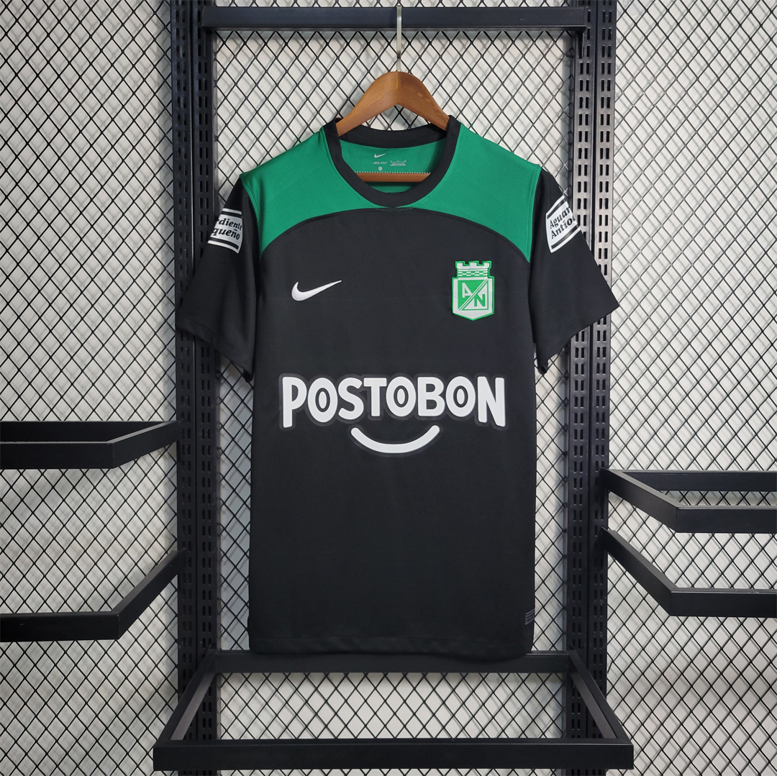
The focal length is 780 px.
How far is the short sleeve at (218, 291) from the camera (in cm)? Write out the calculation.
Opposite edges: (238, 180), (231, 361)
Physical span: about 25.7 cm
Span in pixels = sqrt((238 - 231)^2 + (361 - 180)^2) = 181 px
Depth = focal length * physical span / span in pixels = 780 * 25.7 / 181 = 110.8 cm
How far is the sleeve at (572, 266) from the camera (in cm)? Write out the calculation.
Opposite edges: (542, 170), (563, 347)
Physical span: about 25.2 cm
Span in pixels = sqrt((563 - 542)^2 + (347 - 170)^2) = 178 px
Depth = focal length * physical span / span in pixels = 780 * 25.2 / 178 = 110.4 cm
